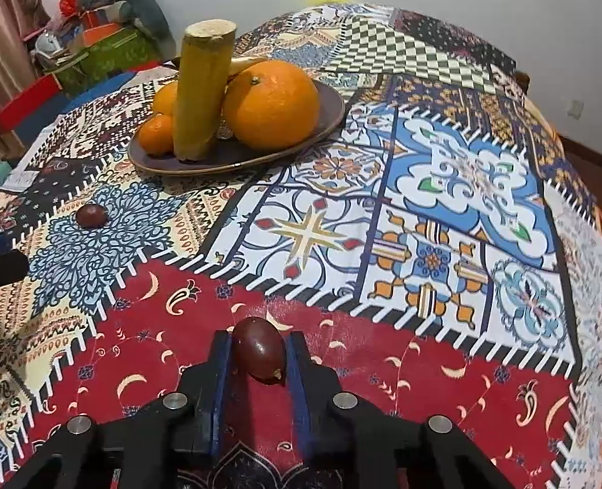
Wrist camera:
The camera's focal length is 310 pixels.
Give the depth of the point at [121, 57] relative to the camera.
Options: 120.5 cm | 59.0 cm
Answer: 120.5 cm
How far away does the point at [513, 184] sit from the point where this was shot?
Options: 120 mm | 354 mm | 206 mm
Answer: 206 mm
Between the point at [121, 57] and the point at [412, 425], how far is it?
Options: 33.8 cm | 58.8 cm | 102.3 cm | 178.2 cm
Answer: 178.2 cm
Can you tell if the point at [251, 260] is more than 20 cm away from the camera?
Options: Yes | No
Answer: No
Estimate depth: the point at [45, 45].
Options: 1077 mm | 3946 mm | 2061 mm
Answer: 1077 mm
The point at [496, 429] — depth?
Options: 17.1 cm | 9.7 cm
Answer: 9.7 cm
